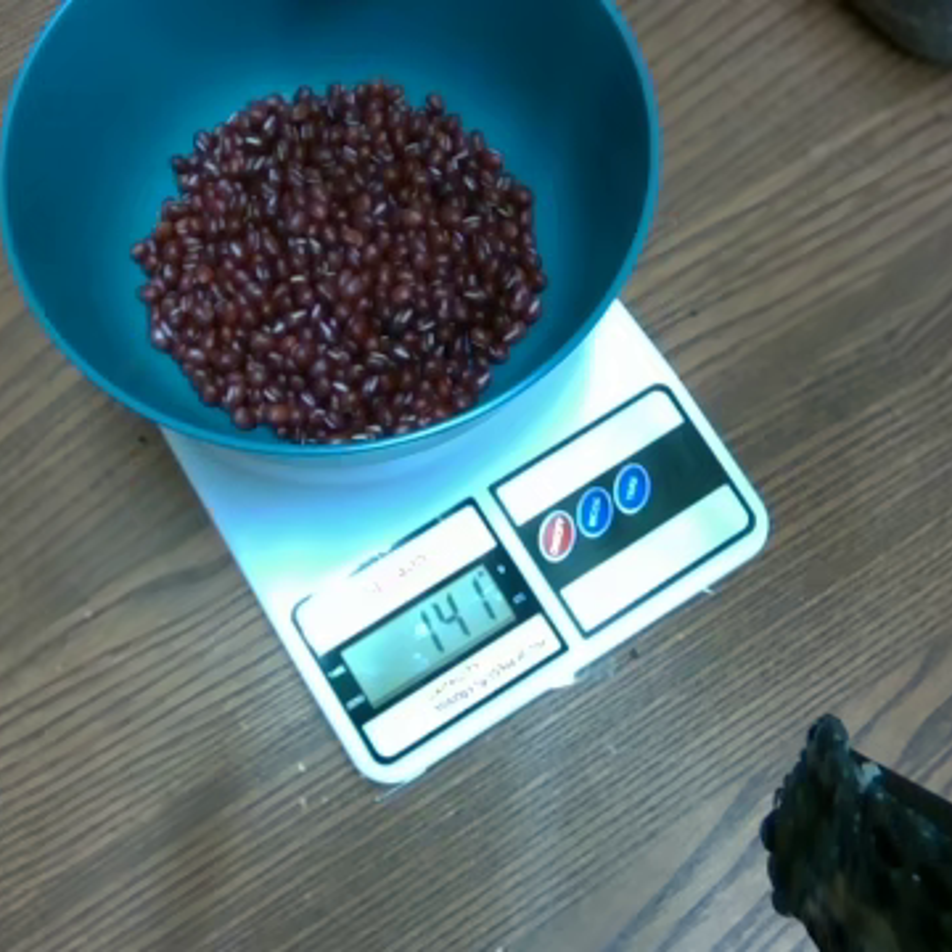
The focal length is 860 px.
Projected onto the approach axis, the distance from the fingertips to the blue bowl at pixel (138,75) comes to 0.210 metres.
Compared with the fingertips, the blue bowl sits off to the side by 0.074 metres left.
To line the gripper up with the display at pixel (464,612), it needs to move 0.024 metres right.
Counting only the direction the gripper points, the display at pixel (464,612) is ahead of the jaw tips by 0.150 metres.
